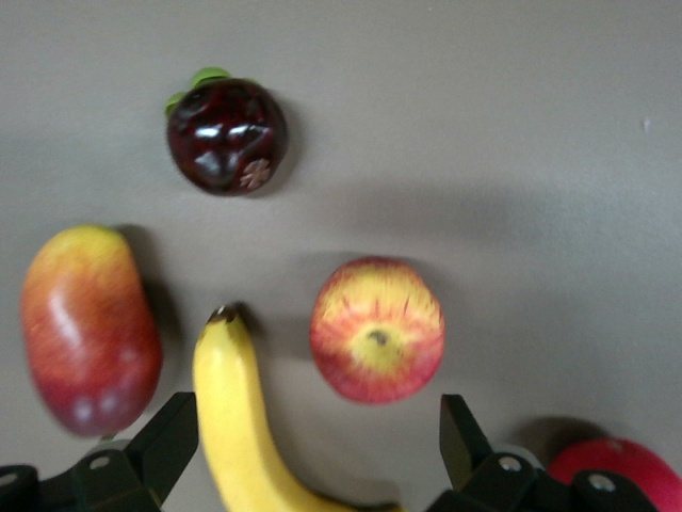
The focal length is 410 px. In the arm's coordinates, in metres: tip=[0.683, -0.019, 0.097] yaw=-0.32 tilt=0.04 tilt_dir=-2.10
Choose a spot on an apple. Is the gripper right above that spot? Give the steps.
Apple: pixel (377, 324)
Spot straight below the gripper: (324, 374)
Error right in the picture ≈ 0.026 m
Error up in the picture ≈ 0.026 m
Picture right, in the arm's axes = (cos(yaw), sin(yaw)) = (cos(-0.32), sin(-0.32)) = (0.949, -0.315)
Picture up, in the arm's axes = (-sin(yaw), cos(yaw)) = (0.315, 0.949)
Move = error right · picture right + error up · picture up = 0.026 · (0.949, -0.315) + 0.026 · (0.315, 0.949) = (0.033, 0.016) m
New position = tip + move = (0.683, -0.019) + (0.033, 0.016) = (0.716, -0.003) m
Length of the move = √(0.033² + 0.016²) = 0.037 m
Lined up (within 0.02 m)? 0.037 ≥ 0.02, so no
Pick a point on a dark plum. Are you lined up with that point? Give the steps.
Dark plum: pixel (226, 132)
Spot straight below the gripper: (324, 374)
Error right in the picture ≈ -0.043 m
Error up in the picture ≈ 0.118 m
Picture right, in the arm's axes = (cos(yaw), sin(yaw)) = (cos(-0.32), sin(-0.32)) = (0.949, -0.315)
Picture up, in the arm's axes = (-sin(yaw), cos(yaw)) = (0.315, 0.949)
Move = error right · picture right + error up · picture up = -0.043 · (0.949, -0.315) + 0.118 · (0.315, 0.949) = (-0.004, 0.126) m
New position = tip + move = (0.683, -0.019) + (-0.004, 0.126) = (0.679, 0.107) m
Length of the move = √((-0.004)² + 0.126²) = 0.126 m
Lined up (within 0.02 m)? 0.126 ≥ 0.02, so no
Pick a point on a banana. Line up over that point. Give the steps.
Banana: pixel (254, 480)
Spot straight below the gripper: (324, 374)
Error right in the picture ≈ -0.046 m
Error up in the picture ≈ -0.077 m
Picture right, in the arm's axes = (cos(yaw), sin(yaw)) = (cos(-0.32), sin(-0.32)) = (0.949, -0.315)
Picture up, in the arm's axes = (-sin(yaw), cos(yaw)) = (0.315, 0.949)
Move = error right · picture right + error up · picture up = -0.046 · (0.949, -0.315) + (-0.077) · (0.315, 0.949) = (-0.068, -0.059) m
New position = tip + move = (0.683, -0.019) + (-0.068, -0.059) = (0.615, -0.078) m
Length of the move = √((-0.068)² + (-0.059)²) = 0.090 m
Lined up before moving (within 0.02 m)? 0.090 ≥ 0.02, so no
